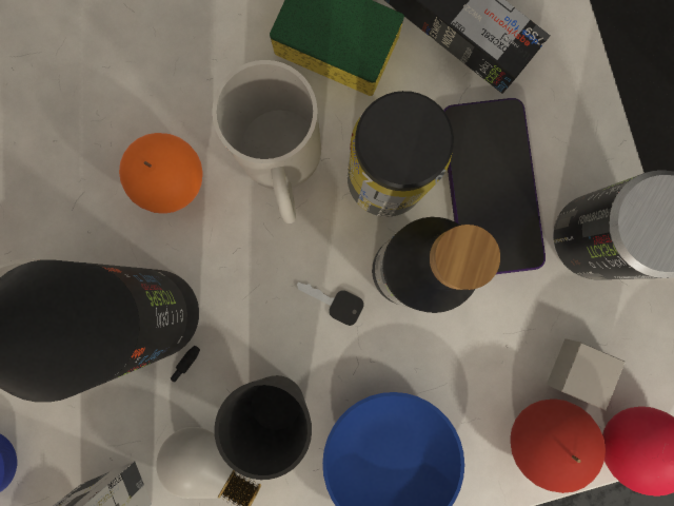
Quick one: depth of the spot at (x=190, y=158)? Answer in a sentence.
The distance from the camera to the spot at (x=190, y=158) is 454 mm.

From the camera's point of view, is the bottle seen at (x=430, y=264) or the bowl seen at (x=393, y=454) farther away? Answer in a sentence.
Of the bowl seen at (x=393, y=454) and the bottle seen at (x=430, y=264), the camera is farther from the bowl.

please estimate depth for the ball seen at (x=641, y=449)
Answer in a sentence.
Relative to the camera, the ball seen at (x=641, y=449) sits at a depth of 427 mm.

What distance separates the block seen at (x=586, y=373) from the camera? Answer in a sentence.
Seen from the camera, the block seen at (x=586, y=373) lies at a depth of 457 mm.

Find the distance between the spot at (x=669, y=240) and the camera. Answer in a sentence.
Seen from the camera, the spot at (x=669, y=240) lies at a depth of 386 mm.

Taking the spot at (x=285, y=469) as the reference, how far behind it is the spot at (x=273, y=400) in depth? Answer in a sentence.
With the spot at (x=285, y=469) set to zero depth, the spot at (x=273, y=400) sits at 87 mm.

